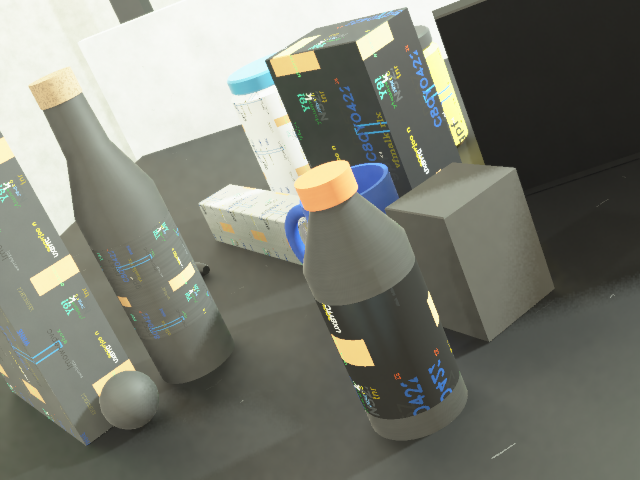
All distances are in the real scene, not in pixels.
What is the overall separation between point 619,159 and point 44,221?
42.4cm

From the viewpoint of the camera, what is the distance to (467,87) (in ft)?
1.899

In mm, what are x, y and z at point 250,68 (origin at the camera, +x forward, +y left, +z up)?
(819, 65, 160)

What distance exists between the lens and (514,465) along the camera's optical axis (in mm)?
429

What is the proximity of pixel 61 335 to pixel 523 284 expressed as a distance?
305 mm

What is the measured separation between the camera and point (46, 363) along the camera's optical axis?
23.05 inches

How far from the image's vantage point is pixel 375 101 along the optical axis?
2.130 ft

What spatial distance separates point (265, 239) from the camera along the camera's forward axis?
77.2 centimetres

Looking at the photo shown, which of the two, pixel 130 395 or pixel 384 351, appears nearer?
pixel 384 351

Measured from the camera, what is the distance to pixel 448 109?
2.707 ft

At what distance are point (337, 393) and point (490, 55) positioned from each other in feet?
0.767

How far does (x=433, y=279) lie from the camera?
543mm

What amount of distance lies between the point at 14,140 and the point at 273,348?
289.4 cm

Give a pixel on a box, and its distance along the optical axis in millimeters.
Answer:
(366, 98), 653 millimeters

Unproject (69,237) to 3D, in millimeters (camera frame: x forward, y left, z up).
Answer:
(1092, 311, 3)

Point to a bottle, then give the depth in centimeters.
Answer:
(134, 239), 59.2 centimeters

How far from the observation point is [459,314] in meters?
0.541

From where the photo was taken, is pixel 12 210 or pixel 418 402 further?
pixel 12 210

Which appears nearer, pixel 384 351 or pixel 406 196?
pixel 384 351
